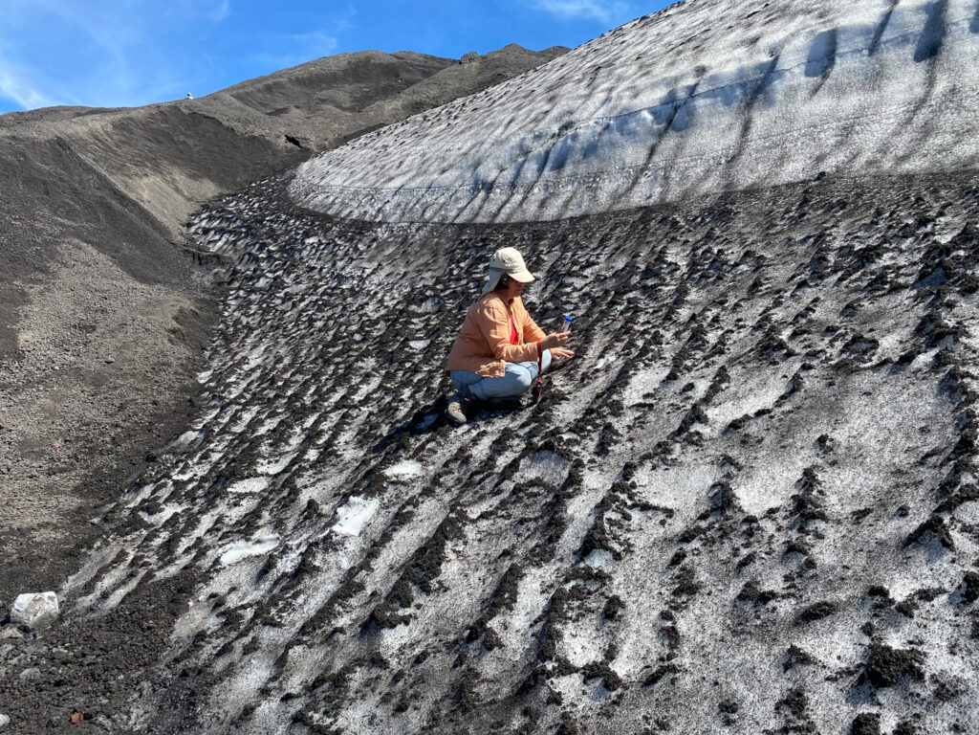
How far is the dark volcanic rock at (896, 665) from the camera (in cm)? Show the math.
Endpoints: (862, 672), (923, 672)
Actual size: about 23.8 cm
Size in pixels = 923 - 862 = 61 px
Focal length: about 700 px
Distance = focal length * actual size / size in pixels = 700 * 23.8 / 61 = 273.1 cm
